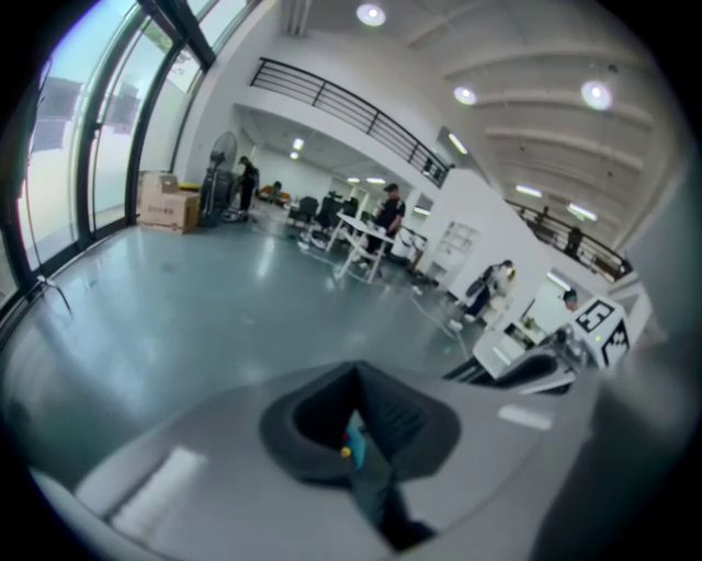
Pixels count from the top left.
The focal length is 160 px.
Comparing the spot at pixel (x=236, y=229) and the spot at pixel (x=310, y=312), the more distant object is the spot at pixel (x=236, y=229).
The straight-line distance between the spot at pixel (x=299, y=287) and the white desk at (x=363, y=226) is 1.16m.
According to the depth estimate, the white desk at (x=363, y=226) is 2.12m from the camera.
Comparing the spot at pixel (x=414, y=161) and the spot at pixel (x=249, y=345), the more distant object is the spot at pixel (x=414, y=161).
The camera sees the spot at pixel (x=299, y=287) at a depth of 1.65m.
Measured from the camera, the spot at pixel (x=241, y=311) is 1.04m away.
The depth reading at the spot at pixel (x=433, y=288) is 4.04m.
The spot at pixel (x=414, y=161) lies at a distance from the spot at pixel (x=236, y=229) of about 5.08m.
